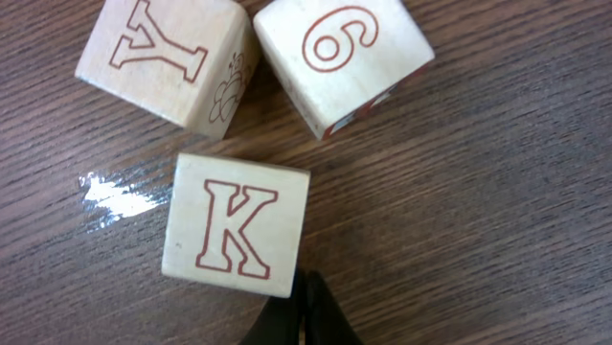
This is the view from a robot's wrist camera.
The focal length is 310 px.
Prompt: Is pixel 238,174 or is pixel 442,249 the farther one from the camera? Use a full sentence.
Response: Comparing pixel 442,249 and pixel 238,174, the more distant object is pixel 442,249.

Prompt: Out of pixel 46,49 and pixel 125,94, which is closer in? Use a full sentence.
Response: Of pixel 46,49 and pixel 125,94, nearest the camera position is pixel 125,94.

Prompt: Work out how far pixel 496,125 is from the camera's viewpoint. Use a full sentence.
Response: The estimated depth of pixel 496,125 from the camera is 10 cm.

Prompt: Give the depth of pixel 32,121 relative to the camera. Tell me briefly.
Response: The camera depth at pixel 32,121 is 10 cm.

